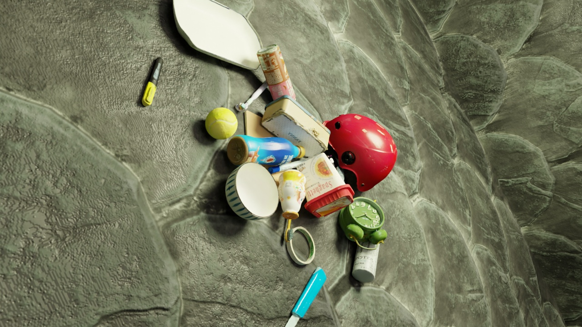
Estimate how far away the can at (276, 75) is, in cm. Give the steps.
Edges: (275, 44), (294, 99)
True size: about 14.5 cm
Size in the image = sqrt((294 - 275)^2 + (99 - 44)^2) = 58 px
Focal length: about 420 px
Distance = focal length * true size / size in the image = 420 * 14.5 / 58 = 105.0 cm
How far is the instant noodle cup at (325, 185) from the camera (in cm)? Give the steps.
Edges: (305, 160), (336, 211)
True size: about 14.3 cm
Size in the image = sqrt((336 - 305)^2 + (211 - 160)^2) = 60 px
Distance = focal length * true size / size in the image = 420 * 14.3 / 60 = 100.1 cm
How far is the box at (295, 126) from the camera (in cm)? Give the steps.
Edges: (266, 105), (326, 149)
True size: about 18.1 cm
Size in the image = sqrt((326 - 266)^2 + (149 - 105)^2) = 74 px
Distance = focal length * true size / size in the image = 420 * 18.1 / 74 = 102.7 cm
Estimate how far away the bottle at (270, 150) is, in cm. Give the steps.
Edges: (226, 150), (305, 150)
True size: about 17.5 cm
Size in the image = 305 - 226 = 79 px
Distance = focal length * true size / size in the image = 420 * 17.5 / 79 = 93.0 cm
